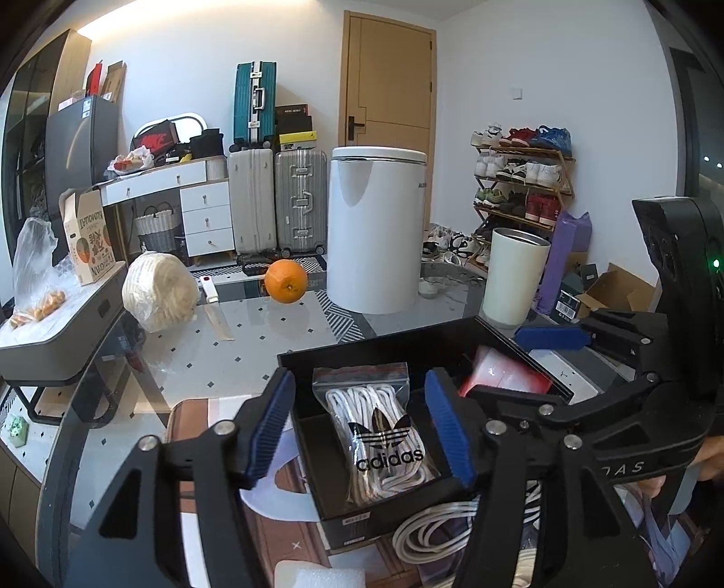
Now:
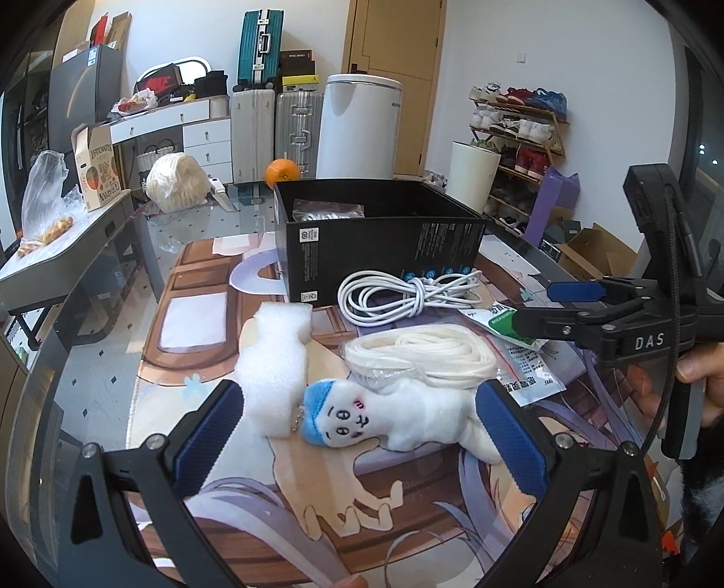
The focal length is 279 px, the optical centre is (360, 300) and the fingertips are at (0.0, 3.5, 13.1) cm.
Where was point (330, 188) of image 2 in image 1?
[361, 351]
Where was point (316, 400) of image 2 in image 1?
out of view
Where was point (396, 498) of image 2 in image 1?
out of view
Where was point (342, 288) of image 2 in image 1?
[399, 533]
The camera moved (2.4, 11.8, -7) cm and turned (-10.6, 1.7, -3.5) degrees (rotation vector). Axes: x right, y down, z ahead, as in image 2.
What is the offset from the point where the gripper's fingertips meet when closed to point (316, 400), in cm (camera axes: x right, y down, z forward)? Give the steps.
Same point in image 1: out of view, so can't triangulate
Depth: about 12.5 cm
Right of the camera: about -2.1 cm
Down from the camera: about 4.8 cm
From the fingertips = (right, down, depth) - fingertips = (-2.1, 4.8, 12.5) - (0.0, 3.5, 13.1) = (-2.1, 1.3, -0.6) cm
Between the fingers? maybe
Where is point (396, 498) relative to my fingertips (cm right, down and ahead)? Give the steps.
Same point in image 1: out of view, so can't triangulate
Depth: about 11.2 cm
Right of the camera: about 1.8 cm
Down from the camera: about 9.8 cm
From the fingertips = (right, down, depth) - fingertips = (1.8, 9.8, 11.2) - (0.0, 3.5, 13.1) = (1.8, 6.3, -1.9) cm
Between the fingers? no
